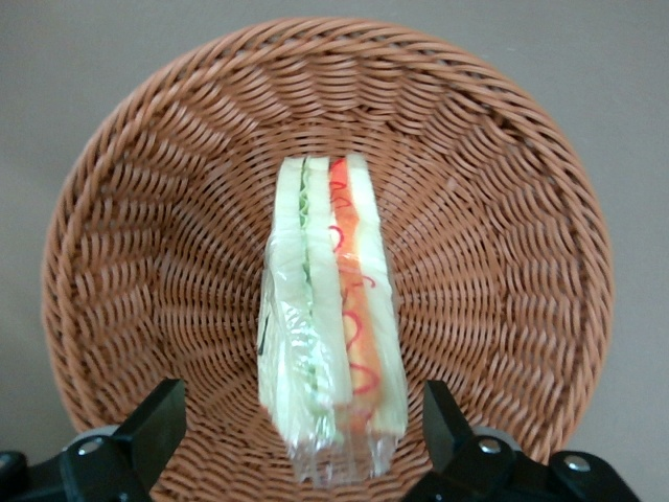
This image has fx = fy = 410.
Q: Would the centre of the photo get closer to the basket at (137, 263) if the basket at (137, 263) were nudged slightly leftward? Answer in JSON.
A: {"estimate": "no"}
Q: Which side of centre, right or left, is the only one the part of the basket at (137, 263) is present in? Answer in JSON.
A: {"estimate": "left"}
